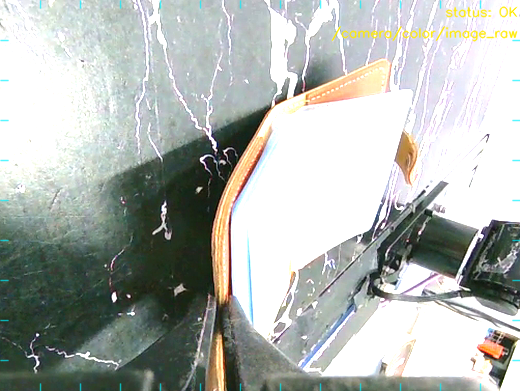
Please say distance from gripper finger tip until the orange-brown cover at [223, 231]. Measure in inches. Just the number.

1.4

